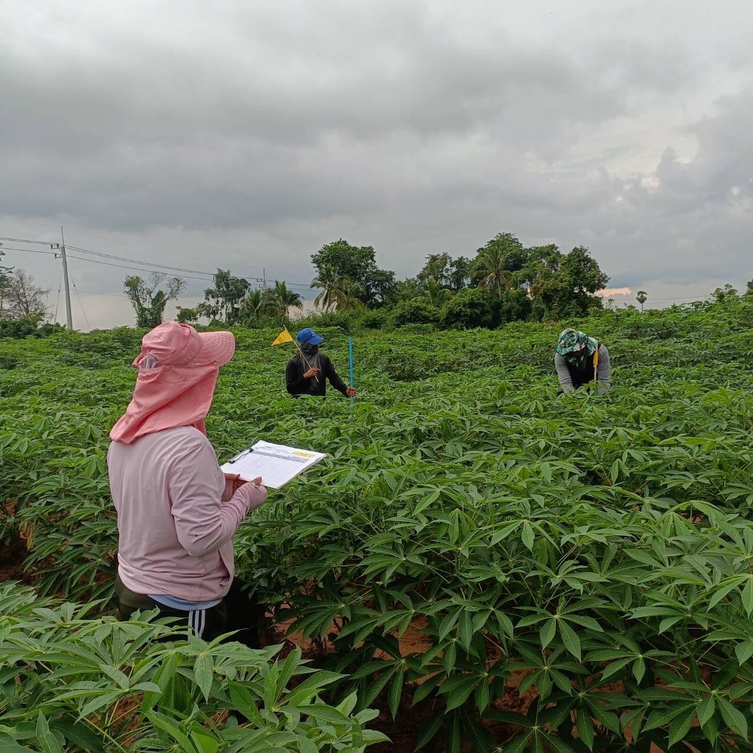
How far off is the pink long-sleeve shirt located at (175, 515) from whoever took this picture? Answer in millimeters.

1941 millimeters

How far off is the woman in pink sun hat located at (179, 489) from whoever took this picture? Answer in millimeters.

1936 millimeters

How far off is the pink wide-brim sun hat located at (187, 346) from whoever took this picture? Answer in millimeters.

2023 millimeters

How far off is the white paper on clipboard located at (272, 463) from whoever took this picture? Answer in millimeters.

2249 millimeters

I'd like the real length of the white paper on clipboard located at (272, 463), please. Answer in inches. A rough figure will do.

12 inches

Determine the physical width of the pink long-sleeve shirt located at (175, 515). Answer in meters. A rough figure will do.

0.46 meters

